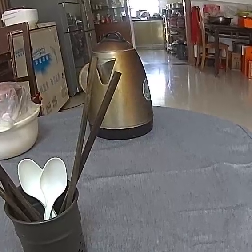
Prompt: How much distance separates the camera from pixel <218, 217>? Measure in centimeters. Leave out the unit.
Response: 36.7

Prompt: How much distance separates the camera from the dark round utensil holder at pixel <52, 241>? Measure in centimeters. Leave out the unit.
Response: 24.9

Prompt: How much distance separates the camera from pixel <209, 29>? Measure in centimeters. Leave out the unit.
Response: 391.1

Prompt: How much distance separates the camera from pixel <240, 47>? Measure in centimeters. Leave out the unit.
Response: 407.1

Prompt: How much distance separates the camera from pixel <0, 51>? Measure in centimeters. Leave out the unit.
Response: 158.7

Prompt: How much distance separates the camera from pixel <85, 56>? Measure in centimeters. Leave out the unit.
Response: 344.2

